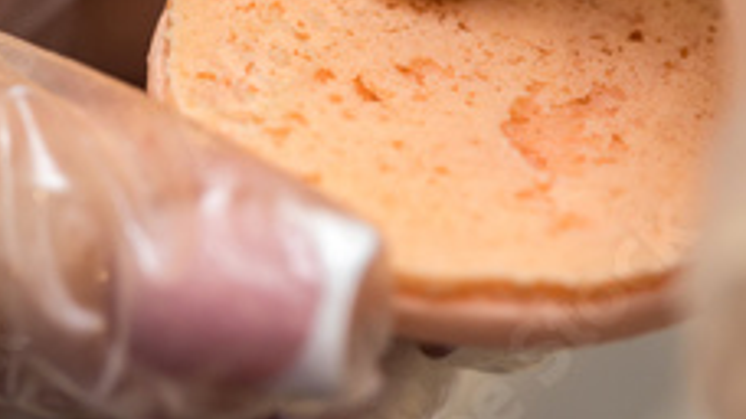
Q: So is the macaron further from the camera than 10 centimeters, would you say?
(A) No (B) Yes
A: (B) Yes
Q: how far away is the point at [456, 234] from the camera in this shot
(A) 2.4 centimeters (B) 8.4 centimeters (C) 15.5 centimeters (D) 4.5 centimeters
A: (C) 15.5 centimeters
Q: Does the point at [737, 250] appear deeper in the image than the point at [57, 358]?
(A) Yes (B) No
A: (B) No
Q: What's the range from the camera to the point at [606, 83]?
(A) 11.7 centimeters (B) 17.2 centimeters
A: (B) 17.2 centimeters
